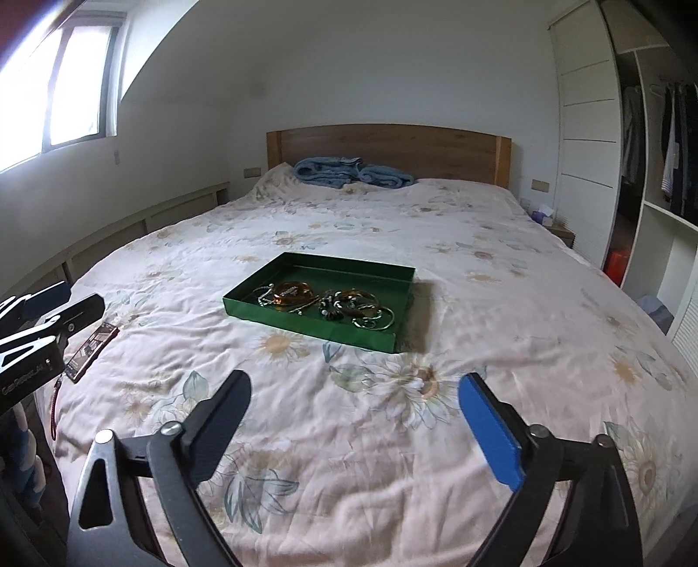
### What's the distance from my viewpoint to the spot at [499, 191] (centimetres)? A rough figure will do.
144 cm.

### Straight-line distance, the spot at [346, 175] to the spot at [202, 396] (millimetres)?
That's roughly 1535 mm.

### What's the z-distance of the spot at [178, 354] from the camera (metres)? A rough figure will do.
Roughly 0.34 m.

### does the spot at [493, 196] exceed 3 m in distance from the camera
no

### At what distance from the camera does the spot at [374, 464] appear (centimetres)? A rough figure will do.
The spot at [374, 464] sits about 22 cm away.

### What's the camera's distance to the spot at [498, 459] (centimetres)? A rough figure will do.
It's roughly 7 cm from the lens.

